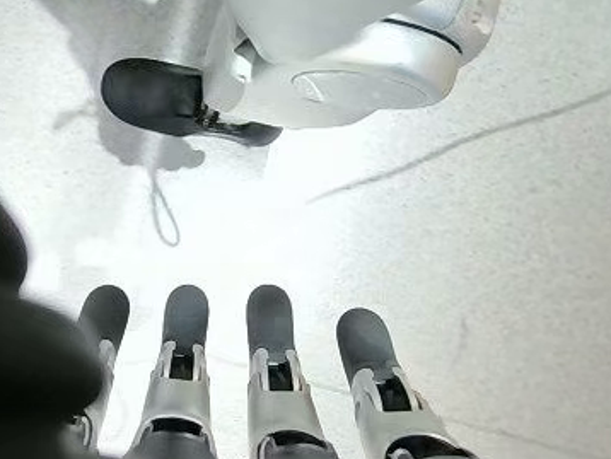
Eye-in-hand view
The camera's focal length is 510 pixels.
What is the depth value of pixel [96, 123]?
approximately 45.6 cm

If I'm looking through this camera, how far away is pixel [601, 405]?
approximately 59.4 cm

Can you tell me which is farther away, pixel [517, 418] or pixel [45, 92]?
pixel [517, 418]

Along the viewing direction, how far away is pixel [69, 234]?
approximately 45.1 cm

